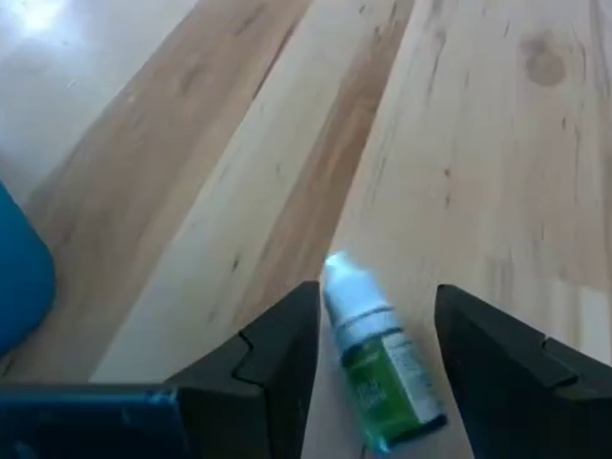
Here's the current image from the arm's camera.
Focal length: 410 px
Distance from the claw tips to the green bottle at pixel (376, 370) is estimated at two centimetres.
